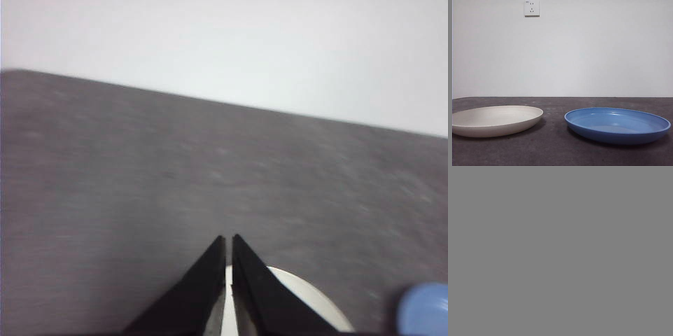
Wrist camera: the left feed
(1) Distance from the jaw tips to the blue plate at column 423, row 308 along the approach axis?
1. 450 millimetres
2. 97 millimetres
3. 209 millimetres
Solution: 3.
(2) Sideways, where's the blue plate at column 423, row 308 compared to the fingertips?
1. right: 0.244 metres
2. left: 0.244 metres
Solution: 1.
